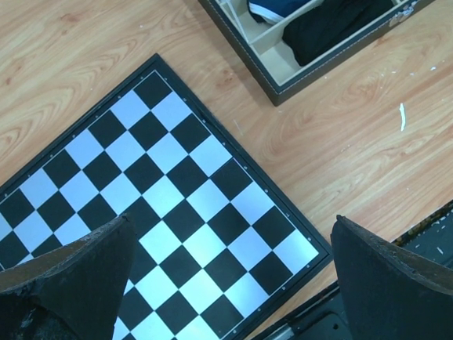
1. fingers to the checkerboard at x=148, y=162 how far
Answer in centimeters. Leave out the unit.
26.5
